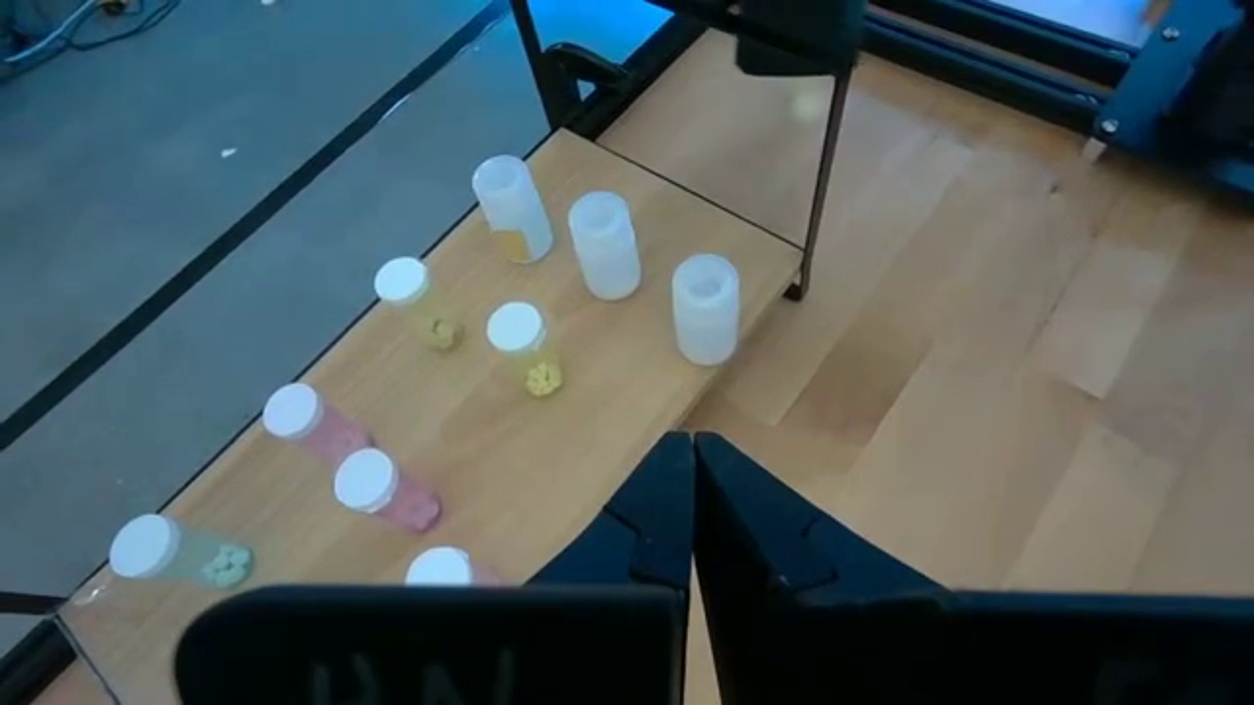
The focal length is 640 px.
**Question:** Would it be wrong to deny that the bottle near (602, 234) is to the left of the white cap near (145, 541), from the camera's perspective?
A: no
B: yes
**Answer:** A: no

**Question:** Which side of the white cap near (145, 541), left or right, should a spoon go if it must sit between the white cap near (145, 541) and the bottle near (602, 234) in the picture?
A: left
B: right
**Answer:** B: right

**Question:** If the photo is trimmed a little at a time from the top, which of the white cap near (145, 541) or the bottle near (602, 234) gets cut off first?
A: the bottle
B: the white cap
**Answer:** A: the bottle

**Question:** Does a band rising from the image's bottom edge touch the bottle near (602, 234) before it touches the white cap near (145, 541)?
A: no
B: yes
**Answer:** A: no

